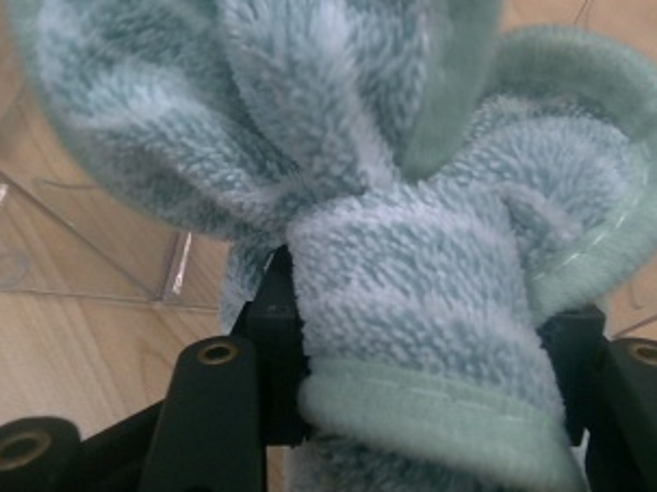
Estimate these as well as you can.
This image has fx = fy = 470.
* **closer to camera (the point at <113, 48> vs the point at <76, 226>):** The point at <113, 48>
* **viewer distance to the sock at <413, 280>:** 2.6in
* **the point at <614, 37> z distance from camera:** 8.6in
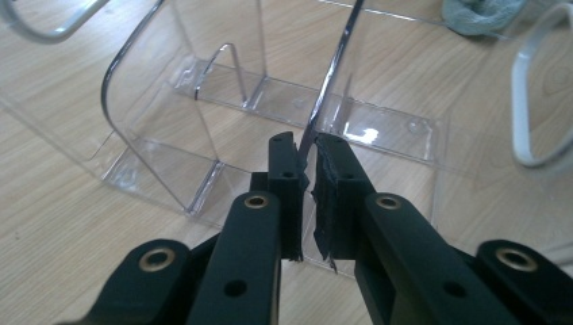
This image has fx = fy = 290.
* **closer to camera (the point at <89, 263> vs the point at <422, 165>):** The point at <89, 263>
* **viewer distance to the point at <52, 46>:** 12.0in
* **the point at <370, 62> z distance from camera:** 11.1in
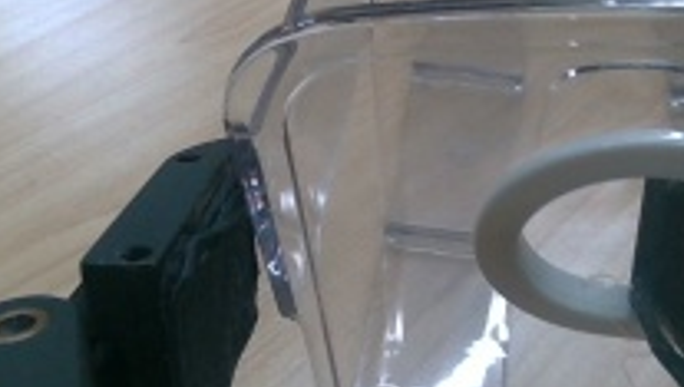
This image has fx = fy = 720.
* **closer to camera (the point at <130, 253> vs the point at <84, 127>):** The point at <130, 253>
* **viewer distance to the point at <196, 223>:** 3.4in
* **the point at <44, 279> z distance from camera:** 9.2in
